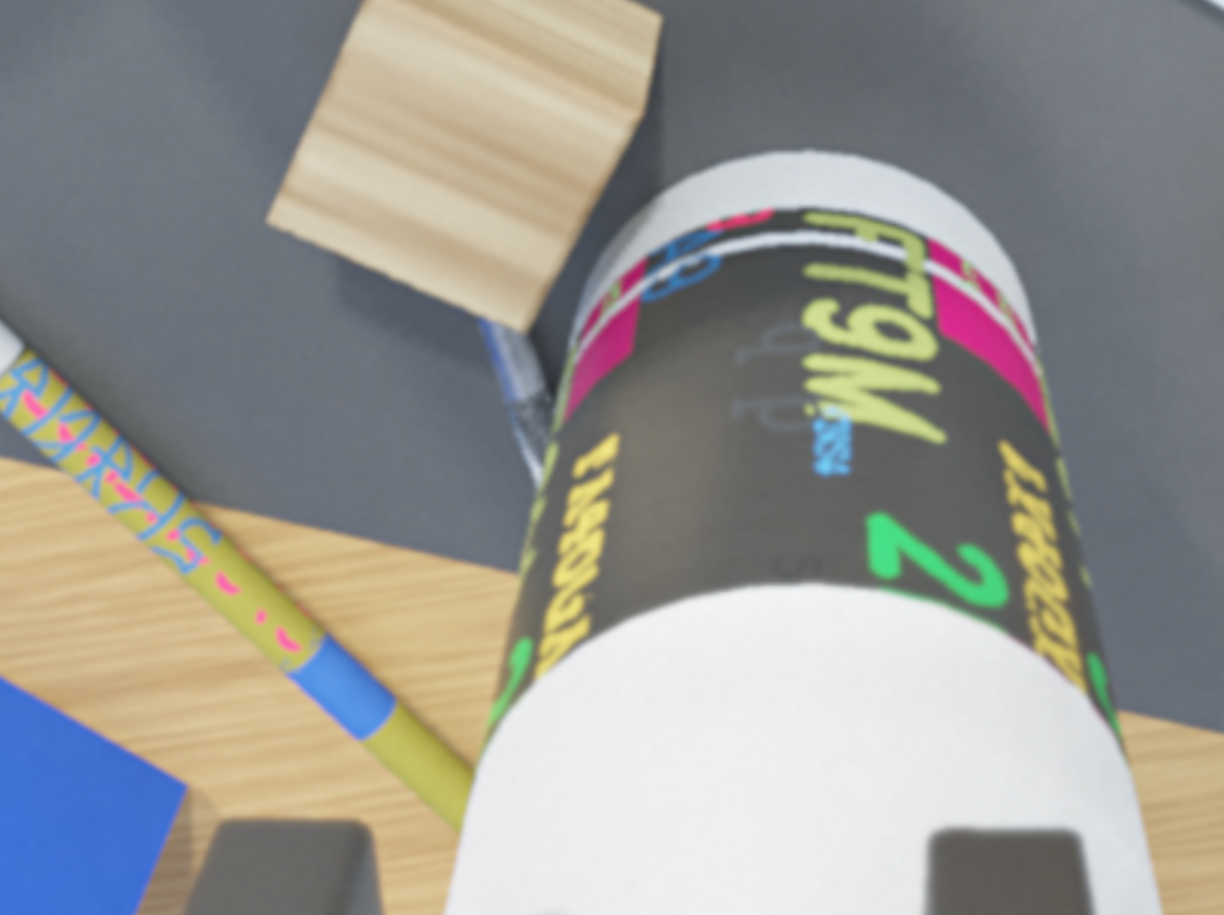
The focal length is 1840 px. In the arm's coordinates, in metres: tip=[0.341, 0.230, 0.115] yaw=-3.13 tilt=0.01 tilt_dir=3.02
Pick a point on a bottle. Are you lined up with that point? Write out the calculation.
Bottle: at (787, 623)
Where the gripper would land: (721, 155)
Gap right in the picture: about 0.009 m
Gap up in the picture: about 0.001 m
Picture right, in the arm's axes = (cos(yaw), sin(yaw)) = (cos(-3.13), sin(-3.13)) = (-1.000, -0.012)
Picture up, in the arm's axes = (-sin(yaw), cos(yaw)) = (0.012, -1.000)
Move = gap right * picture right + gap up * picture up = 0.009 * (-1.000, -0.012) + 0.001 * (0.012, -1.000) = (-0.009, -0.001) m
New position = tip + move = (0.341, 0.230) + (-0.009, -0.001) = (0.332, 0.229) m
Length of the move = sqrt((-0.009)^2 + (-0.001)^2) = 0.009 m
Lined up (within 0.02 m)? 0.009 < 0.02, so yes
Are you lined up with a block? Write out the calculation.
Block: at (469, 119)
Where the gripper would land: (721, 155)
Gap right in the picture: about -0.026 m
Gap up in the picture: about 0.018 m
Picture right, in the arm's axes = (cos(yaw), sin(yaw)) = (cos(-3.13), sin(-3.13)) = (-1.000, -0.012)
Picture up, in the arm's axes = (-sin(yaw), cos(yaw)) = (0.012, -1.000)
Move = gap right * picture right + gap up * picture up = -0.026 * (-1.000, -0.012) + 0.018 * (0.012, -1.000) = (0.026, -0.018) m
New position = tip + move = (0.341, 0.230) + (0.026, -0.018) = (0.367, 0.212) m
Length of the move = sqrt(0.026^2 + (-0.018)^2) = 0.032 m
Lined up (within 0.02 m)? 0.032 >= 0.02, so no
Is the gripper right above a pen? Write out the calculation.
Pen: at (188, 545)
Where the gripper would land: (721, 155)
Gap right in the picture: about -0.073 m
Gap up in the picture: about -0.056 m
Picture right, in the arm's axes = (cos(yaw), sin(yaw)) = (cos(-3.13), sin(-3.13)) = (-1.000, -0.012)
Picture up, in the arm's axes = (-sin(yaw), cos(yaw)) = (0.012, -1.000)
Move = gap right * picture right + gap up * picture up = -0.073 * (-1.000, -0.012) + (-0.056) * (0.012, -1.000) = (0.072, 0.057) m
New position = tip + move = (0.341, 0.230) + (0.072, 0.057) = (0.413, 0.287) m
Length of the move = sqrt(0.072^2 + 0.057^2) = 0.092 m
Lined up (within 0.02 m)? 0.092 >= 0.02, so no
